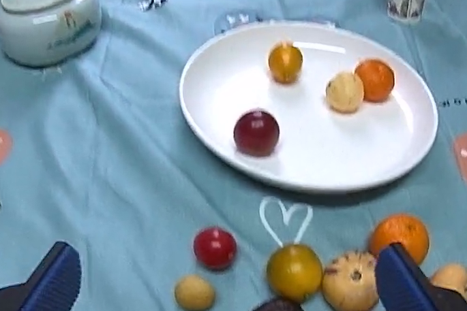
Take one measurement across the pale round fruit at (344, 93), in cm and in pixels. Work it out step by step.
True size ≈ 4.3 cm
Opposite edges: (344, 71), (344, 114)
Size in pixels = 114 - 71 = 43 px
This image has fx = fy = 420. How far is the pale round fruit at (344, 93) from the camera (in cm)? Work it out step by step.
Distance = focal length · true size / size in pixels = 420 · 4.3 / 43 = 42.0 cm
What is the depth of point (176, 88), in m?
0.435
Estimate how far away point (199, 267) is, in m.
0.292
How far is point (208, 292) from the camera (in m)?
0.263
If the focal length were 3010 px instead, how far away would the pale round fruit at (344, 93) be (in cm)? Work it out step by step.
Distance = focal length · true size / size in pixels = 3010 · 4.3 / 43 = 301.0 cm
